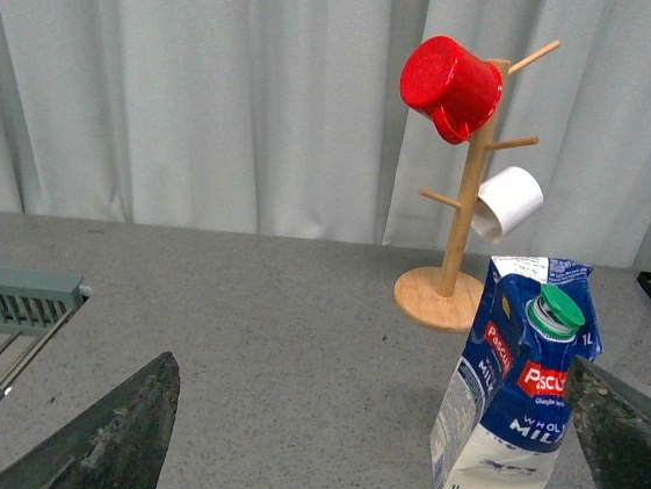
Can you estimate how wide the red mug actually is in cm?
9

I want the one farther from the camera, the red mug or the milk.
red mug

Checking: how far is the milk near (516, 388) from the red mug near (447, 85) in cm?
27

